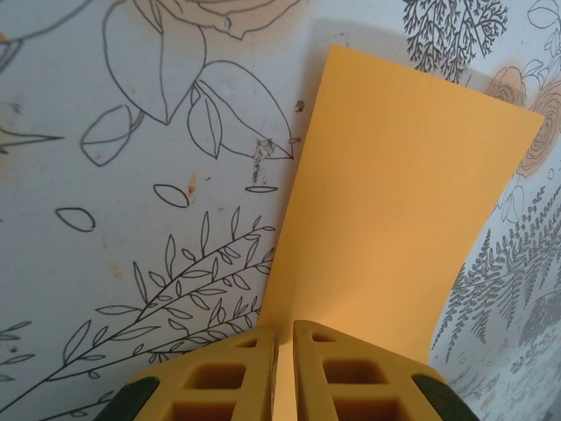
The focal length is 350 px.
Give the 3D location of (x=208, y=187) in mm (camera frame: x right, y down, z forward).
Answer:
(-13, -4, 66)

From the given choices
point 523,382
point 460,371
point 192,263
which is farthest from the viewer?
point 523,382

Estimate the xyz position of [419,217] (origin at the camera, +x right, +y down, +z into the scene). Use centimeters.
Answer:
(4.4, 0.2, 10.6)

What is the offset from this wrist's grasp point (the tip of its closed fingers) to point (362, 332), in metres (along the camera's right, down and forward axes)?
(0.027, 0.006, 0.022)

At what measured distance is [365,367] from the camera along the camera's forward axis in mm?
71

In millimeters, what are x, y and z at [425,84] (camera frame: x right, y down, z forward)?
(37, -31, 85)

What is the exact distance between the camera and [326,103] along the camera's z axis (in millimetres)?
72

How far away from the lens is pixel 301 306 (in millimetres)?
92

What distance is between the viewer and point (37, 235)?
53mm

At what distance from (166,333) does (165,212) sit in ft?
0.092

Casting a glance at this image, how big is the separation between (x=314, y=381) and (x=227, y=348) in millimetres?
22

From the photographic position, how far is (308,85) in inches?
2.75

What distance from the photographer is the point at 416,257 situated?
11.5cm

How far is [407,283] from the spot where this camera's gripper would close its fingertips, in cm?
5.1

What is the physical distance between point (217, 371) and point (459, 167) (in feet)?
0.299

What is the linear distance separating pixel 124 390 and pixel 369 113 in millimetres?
74

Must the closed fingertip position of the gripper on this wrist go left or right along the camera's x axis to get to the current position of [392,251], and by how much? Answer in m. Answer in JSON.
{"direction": "right", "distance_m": 0.033}

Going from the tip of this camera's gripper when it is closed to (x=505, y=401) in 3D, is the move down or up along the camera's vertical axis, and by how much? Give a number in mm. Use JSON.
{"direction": "down", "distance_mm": 133}

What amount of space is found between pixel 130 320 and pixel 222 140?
3.9 centimetres

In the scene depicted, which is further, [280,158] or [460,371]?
[460,371]

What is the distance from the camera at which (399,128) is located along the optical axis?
0.279ft

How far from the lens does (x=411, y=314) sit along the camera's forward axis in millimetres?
131

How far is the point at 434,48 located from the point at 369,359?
7.6cm

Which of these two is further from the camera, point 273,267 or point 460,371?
point 460,371

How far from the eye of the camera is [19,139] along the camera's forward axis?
4.7cm

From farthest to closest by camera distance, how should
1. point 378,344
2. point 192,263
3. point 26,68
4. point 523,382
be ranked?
point 523,382, point 378,344, point 192,263, point 26,68

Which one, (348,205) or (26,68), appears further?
(348,205)
